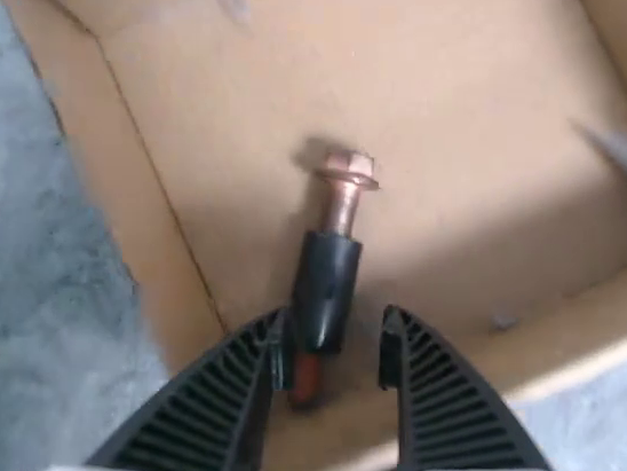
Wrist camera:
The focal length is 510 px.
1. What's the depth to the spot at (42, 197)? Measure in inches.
about 7.1 in
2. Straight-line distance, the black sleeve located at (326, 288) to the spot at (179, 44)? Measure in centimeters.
about 9.6 cm
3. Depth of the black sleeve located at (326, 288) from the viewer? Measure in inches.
about 6.0 in
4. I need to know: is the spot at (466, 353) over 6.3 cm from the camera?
yes
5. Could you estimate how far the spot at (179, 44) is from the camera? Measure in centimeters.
about 17.5 cm
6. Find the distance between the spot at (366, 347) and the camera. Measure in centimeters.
about 16.4 cm
